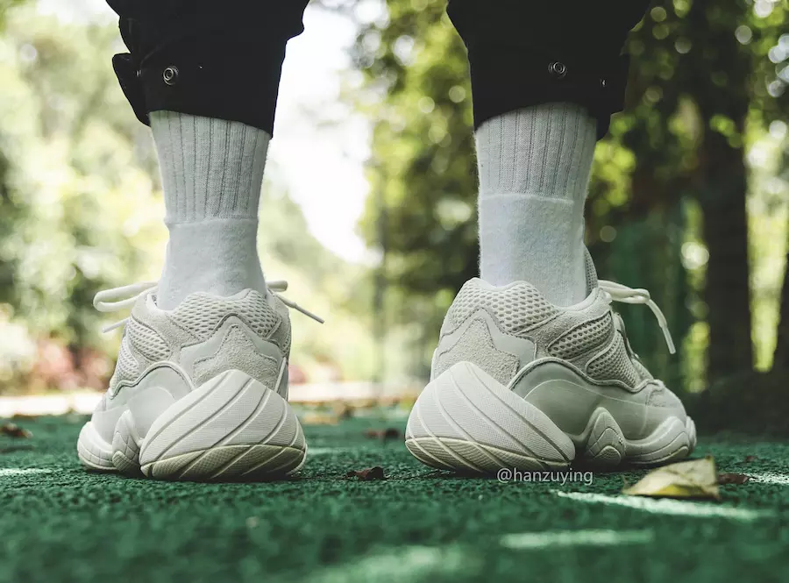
In reality, the ribbed sock cuff at 209,167 is 76 millimetres wide.
Measured across, the white crew sock at 536,198 comes to 65 millimetres.
Measured from the camera, the ribbed sock cuff at 209,167 is 741 millimetres away.
The real-world width of the white sneaker at 543,385 is close to 128 millimetres.
In the real scene, the white crew sock at 536,198 and the ribbed sock cuff at 209,167 are separated by 202 millimetres, point to point.
From the viewpoint of this photo, the white crew sock at 536,198 is 747 millimetres away.
